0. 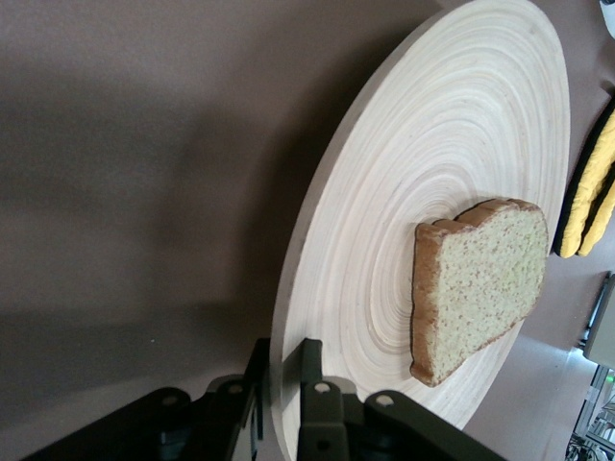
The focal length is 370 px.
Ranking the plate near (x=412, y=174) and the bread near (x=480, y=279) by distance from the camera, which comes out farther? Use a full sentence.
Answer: Of the plate near (x=412, y=174) and the bread near (x=480, y=279), the one with the larger depth is the bread.
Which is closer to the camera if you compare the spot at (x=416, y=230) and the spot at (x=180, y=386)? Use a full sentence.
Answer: Between the spot at (x=416, y=230) and the spot at (x=180, y=386), the one that comes first in depth is the spot at (x=180, y=386).
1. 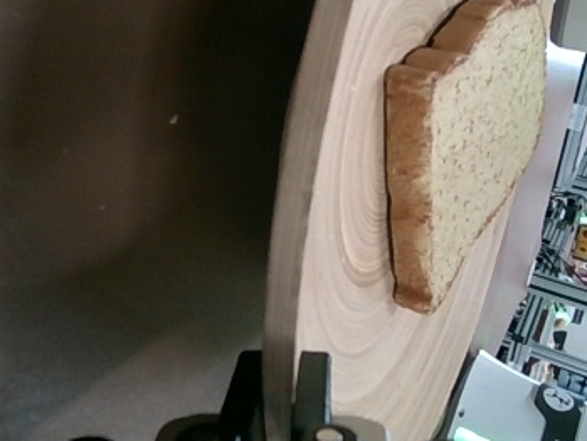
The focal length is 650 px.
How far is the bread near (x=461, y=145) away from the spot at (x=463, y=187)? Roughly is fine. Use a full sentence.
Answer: From the bread near (x=461, y=145) to the spot at (x=463, y=187) it is 2 cm.
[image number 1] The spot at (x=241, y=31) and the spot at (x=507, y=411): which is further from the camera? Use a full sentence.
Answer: Of the two, the spot at (x=241, y=31) and the spot at (x=507, y=411), the farther is the spot at (x=507, y=411).
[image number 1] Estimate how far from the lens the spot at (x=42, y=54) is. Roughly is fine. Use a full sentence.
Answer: The range from the camera to the spot at (x=42, y=54) is 13 cm.
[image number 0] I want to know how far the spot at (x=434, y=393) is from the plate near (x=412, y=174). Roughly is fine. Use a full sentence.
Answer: The actual distance between the spot at (x=434, y=393) and the plate near (x=412, y=174) is close to 18 cm.
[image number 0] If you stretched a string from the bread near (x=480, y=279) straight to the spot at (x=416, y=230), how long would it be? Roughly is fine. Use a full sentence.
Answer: The spot at (x=416, y=230) lies at a distance from the bread near (x=480, y=279) of about 7 cm.
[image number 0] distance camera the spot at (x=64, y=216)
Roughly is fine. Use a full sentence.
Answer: The estimated depth of the spot at (x=64, y=216) from the camera is 12 cm.
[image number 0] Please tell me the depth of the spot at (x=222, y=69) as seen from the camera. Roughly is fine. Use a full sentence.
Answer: The spot at (x=222, y=69) is at a depth of 14 cm.
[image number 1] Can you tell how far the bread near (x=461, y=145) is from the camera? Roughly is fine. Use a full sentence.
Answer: Along the camera's viewing axis, the bread near (x=461, y=145) is 27 cm out.
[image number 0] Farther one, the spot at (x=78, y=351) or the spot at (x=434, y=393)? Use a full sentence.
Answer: As for the spot at (x=78, y=351) and the spot at (x=434, y=393), the farther away is the spot at (x=434, y=393).
